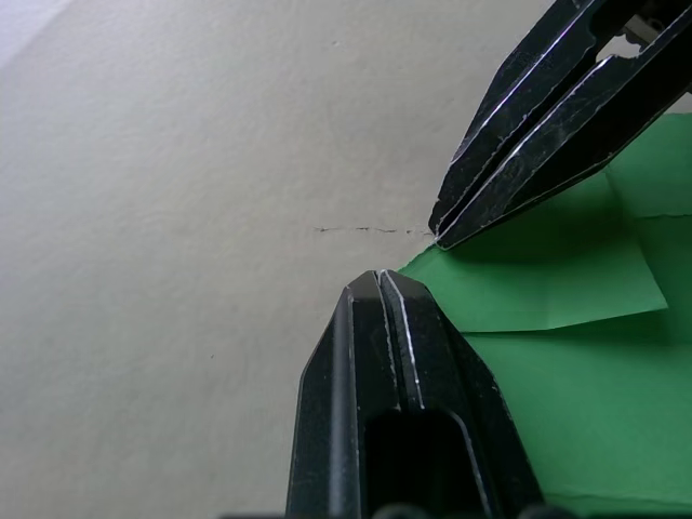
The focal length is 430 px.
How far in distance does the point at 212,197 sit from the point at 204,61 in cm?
6.3

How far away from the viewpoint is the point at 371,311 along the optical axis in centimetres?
7.4

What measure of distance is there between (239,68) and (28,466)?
0.128 metres

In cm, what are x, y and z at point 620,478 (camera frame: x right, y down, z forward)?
(5.1, 4.1, 7.8)

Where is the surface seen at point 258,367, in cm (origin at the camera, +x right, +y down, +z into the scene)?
(-1.9, 2.4, 9.4)

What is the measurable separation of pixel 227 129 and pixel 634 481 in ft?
0.438

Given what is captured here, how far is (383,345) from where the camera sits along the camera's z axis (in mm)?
65

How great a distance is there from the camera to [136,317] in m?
0.102

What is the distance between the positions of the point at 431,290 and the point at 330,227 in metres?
0.031

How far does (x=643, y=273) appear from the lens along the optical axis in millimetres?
95

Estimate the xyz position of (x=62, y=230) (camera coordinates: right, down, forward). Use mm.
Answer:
(-78, -8, 115)

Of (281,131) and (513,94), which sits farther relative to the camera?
(281,131)

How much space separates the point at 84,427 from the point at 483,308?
0.091 metres

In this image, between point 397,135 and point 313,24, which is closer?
point 397,135

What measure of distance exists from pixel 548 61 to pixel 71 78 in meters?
0.153

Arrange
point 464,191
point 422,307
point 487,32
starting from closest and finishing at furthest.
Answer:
point 422,307 → point 464,191 → point 487,32

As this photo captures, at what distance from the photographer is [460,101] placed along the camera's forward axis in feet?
0.443

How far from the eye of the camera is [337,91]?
140 mm

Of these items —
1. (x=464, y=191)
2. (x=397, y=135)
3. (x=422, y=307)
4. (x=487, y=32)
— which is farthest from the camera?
(x=487, y=32)

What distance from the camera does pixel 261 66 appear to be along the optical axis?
14.8cm

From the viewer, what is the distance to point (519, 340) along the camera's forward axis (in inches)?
3.72

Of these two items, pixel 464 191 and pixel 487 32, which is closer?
pixel 464 191

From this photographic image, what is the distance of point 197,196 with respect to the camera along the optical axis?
12.0 centimetres
